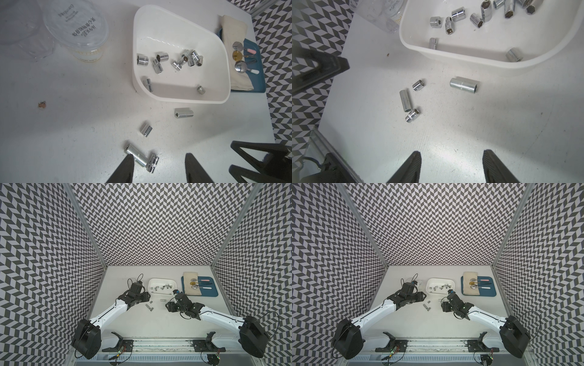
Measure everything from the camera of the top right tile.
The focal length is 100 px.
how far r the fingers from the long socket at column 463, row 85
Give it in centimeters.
Approximately 11.0 centimetres.
